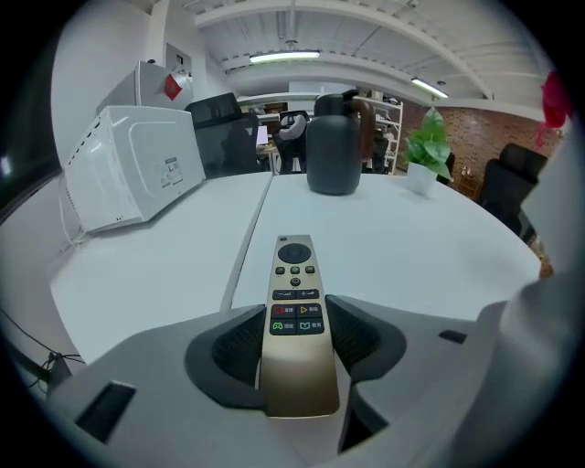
Give me the range from the camera to pixel (x=224, y=135). (Unit: metres) A rough figure will do.
0.67
I want to know how far pixel (x=239, y=178) is from the camera. (Unit: metres) A rough figure will do.
0.45
In this picture, how far from the camera is pixel (x=207, y=116) in metres? A rough figure will do.
0.60
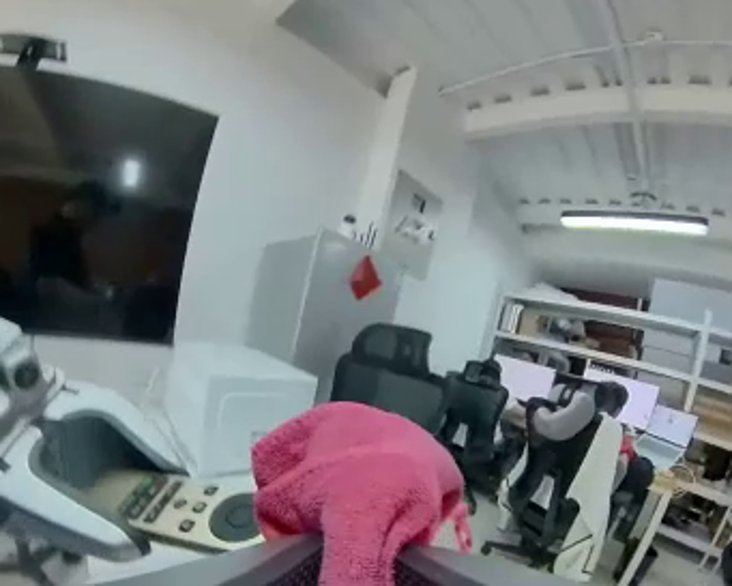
Give me the range from the camera to pixel (x=140, y=355). (Unit: metres) A rough figure will do.
1.31
I want to know how far pixel (x=224, y=464) is from the camera. (Unit: metres) A rough figure will do.
0.66
In this picture, how far from the camera is pixel (x=632, y=533) in metres? A rough figure will do.
1.64
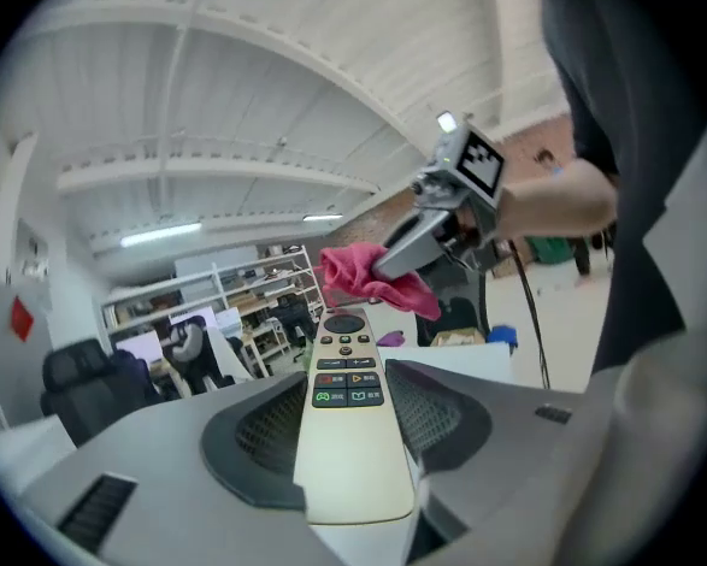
Give me the range from the camera to the cloth near (x=369, y=279). (Unit: metres) A rough figure will do.
0.18
I want to know how far pixel (x=414, y=276) is from the camera. (Unit: metres) A rough figure will do.
0.20
In this picture, how far from the camera is pixel (x=387, y=151) in metres? A rough figure will do.
2.91
